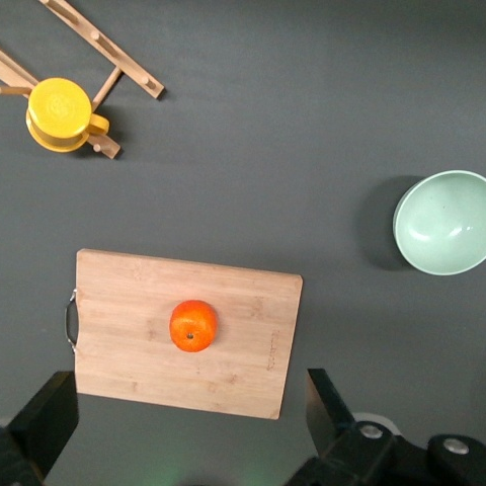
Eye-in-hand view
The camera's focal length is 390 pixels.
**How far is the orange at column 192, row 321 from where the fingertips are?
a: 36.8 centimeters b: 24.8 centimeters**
a

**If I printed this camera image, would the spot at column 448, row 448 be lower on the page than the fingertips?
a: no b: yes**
b

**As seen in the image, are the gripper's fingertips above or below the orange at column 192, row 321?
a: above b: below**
b

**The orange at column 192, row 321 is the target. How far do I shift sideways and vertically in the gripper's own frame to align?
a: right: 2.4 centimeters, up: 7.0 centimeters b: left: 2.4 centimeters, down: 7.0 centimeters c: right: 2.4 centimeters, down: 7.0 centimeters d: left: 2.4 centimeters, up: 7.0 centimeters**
b

